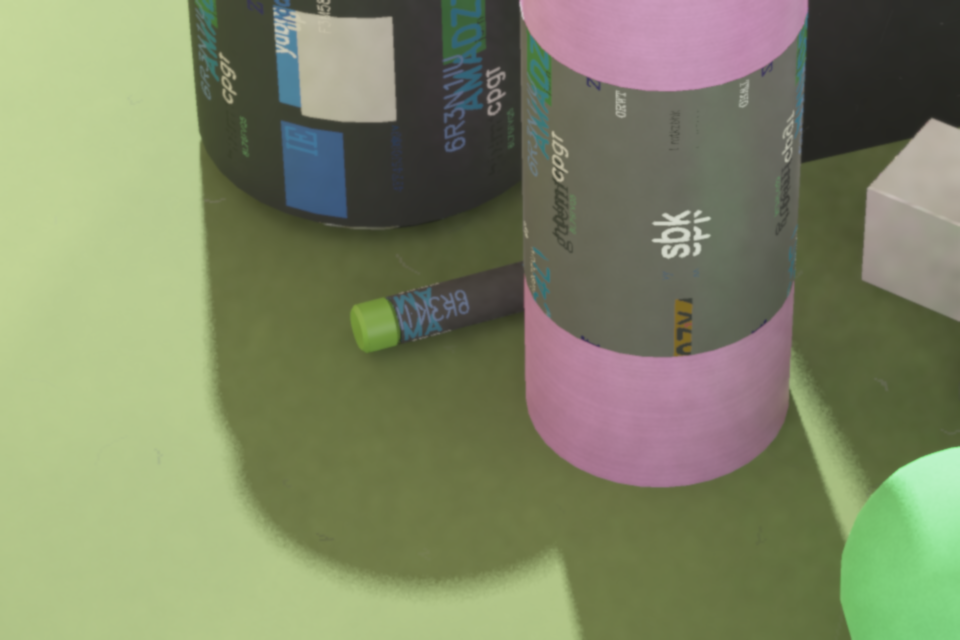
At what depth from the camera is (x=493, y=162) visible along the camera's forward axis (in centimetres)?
97.3

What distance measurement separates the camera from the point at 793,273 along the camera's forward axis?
904mm

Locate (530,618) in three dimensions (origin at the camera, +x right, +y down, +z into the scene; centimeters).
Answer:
(1.1, 6.4, 88.9)

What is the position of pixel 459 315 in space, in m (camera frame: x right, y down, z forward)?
(-0.005, -0.001, 0.949)

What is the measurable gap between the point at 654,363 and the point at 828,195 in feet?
0.374

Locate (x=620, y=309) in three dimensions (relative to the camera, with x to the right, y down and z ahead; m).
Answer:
(0.030, -0.002, 0.882)

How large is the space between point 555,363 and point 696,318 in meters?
0.039

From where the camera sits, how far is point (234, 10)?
94.4cm

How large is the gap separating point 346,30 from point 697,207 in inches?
4.43

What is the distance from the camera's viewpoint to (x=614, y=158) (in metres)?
0.854

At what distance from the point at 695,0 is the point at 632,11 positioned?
1.3 cm

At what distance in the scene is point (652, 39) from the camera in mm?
830

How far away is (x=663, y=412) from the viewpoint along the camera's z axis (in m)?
0.901

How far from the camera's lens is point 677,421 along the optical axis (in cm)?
90.4

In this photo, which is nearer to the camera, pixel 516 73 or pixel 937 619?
pixel 937 619

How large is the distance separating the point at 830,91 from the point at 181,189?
0.158 metres

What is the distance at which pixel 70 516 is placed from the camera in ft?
2.998

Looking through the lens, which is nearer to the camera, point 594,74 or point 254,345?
point 594,74

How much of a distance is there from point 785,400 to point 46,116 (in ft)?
0.681

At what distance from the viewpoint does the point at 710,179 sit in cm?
85.7

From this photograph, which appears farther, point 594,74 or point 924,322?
point 924,322
